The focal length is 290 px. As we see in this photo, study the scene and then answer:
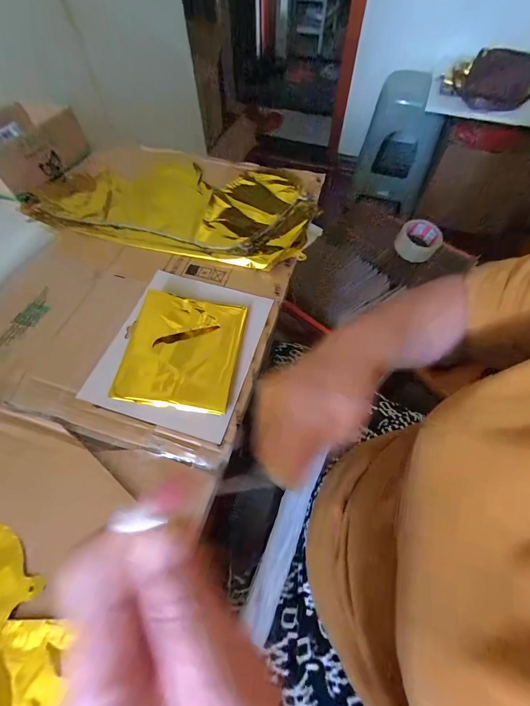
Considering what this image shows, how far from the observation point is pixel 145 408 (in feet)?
1.00

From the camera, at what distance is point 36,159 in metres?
0.50

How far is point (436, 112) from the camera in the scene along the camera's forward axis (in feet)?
4.44

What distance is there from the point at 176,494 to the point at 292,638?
0.25 m

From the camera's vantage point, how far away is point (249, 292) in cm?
38.9

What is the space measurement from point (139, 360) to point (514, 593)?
1.086 feet

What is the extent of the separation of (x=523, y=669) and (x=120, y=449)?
307 mm

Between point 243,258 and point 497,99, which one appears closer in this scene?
point 243,258

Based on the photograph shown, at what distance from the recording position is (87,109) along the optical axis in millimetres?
538

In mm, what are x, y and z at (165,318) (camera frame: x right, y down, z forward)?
(-118, -40, 344)

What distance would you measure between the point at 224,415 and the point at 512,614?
237mm

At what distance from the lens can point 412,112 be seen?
4.817 feet

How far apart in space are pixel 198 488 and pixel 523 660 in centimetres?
22.5

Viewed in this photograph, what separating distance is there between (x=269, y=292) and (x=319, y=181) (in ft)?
0.88

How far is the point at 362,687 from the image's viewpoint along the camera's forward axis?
0.27m

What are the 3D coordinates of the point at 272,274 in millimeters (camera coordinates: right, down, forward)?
(10, -108, 405)

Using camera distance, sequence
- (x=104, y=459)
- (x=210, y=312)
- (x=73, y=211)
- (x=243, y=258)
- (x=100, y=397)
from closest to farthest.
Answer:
(x=104, y=459) → (x=100, y=397) → (x=210, y=312) → (x=243, y=258) → (x=73, y=211)

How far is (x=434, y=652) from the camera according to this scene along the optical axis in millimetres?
146

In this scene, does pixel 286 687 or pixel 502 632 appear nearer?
pixel 502 632

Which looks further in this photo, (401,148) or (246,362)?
(401,148)

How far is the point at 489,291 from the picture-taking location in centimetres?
25.5

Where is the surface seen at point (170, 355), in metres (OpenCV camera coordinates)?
(-0.105, 0.003, 0.322)

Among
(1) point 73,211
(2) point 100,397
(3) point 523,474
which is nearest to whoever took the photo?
(3) point 523,474
